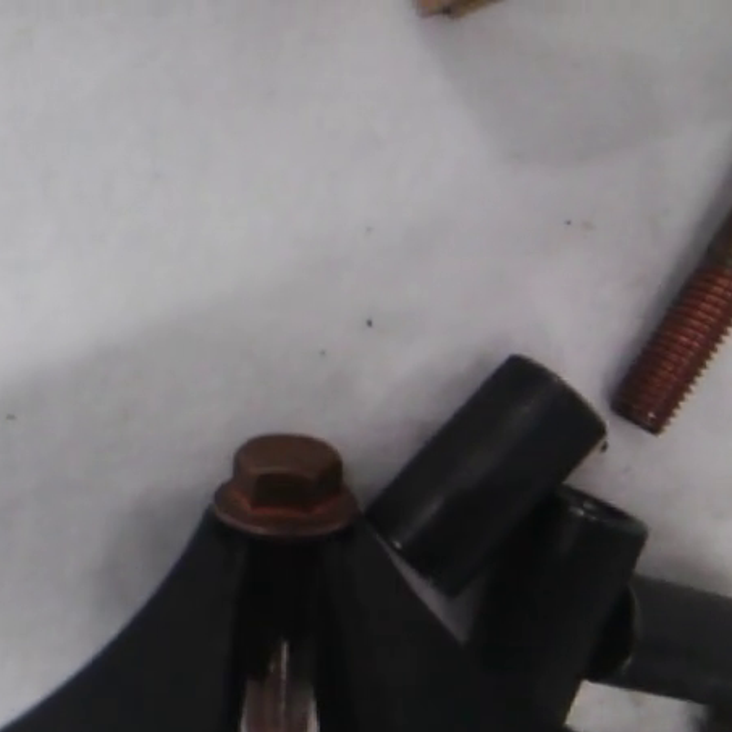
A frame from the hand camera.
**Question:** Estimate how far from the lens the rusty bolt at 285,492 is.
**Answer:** around 105 mm

